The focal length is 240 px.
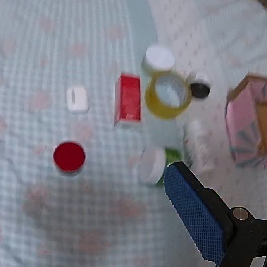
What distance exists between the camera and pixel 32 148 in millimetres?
413

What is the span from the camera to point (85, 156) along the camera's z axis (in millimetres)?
409

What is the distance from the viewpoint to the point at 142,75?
54.2 cm

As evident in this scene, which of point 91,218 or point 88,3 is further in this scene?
point 88,3

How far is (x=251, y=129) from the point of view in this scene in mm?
474

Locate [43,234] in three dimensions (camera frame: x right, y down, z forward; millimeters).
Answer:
(-140, 179, 362)

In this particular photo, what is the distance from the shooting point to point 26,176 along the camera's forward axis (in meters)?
0.390

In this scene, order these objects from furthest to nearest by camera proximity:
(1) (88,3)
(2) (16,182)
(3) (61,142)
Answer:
(1) (88,3) > (3) (61,142) > (2) (16,182)

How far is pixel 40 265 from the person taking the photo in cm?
34.0

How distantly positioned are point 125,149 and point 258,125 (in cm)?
28.4

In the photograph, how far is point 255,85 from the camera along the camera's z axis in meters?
0.522

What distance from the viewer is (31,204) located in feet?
1.231

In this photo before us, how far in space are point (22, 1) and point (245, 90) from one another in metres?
0.635

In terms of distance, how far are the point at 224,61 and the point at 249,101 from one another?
7.83 inches

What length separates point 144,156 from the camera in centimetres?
45.3

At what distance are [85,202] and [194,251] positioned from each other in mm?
239

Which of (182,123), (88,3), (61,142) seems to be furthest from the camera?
(88,3)

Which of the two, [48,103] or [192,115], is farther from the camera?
[192,115]

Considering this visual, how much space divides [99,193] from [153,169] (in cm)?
10.5

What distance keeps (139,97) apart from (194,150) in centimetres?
15.4

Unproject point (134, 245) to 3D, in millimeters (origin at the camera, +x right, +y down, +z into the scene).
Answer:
(14, 202, 397)

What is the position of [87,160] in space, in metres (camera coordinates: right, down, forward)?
(-0.084, 0.051, 0.436)

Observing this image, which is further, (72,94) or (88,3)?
(88,3)
